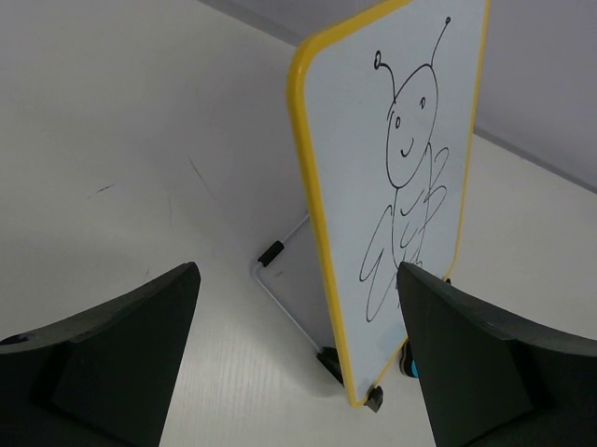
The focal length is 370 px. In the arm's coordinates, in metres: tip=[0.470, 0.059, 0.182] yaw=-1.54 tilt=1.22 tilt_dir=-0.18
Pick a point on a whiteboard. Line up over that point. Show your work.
Whiteboard: pixel (382, 86)
Going straight down, the gripper lands at: (191, 302)
Gap right in the picture ≈ 0.042 m
Gap up in the picture ≈ 0.096 m
Picture right, in the arm's axes = (cos(yaw), sin(yaw)) = (cos(-1.54), sin(-1.54)) = (0.031, -1.000)
Picture up, in the arm's axes = (-sin(yaw), cos(yaw)) = (1.000, 0.031)
Move = gap right × picture right + gap up × picture up = 0.042 × (0.031, -1.000) + 0.096 × (1.000, 0.031) = (0.097, -0.039) m
Goal = tip + move = (0.470, 0.059) + (0.097, -0.039) = (0.567, 0.020) m
Length of the move = √(0.097² + (-0.039)²) = 0.105 m
Already lined up (within 0.02 m)? 0.105 ≥ 0.02, so no
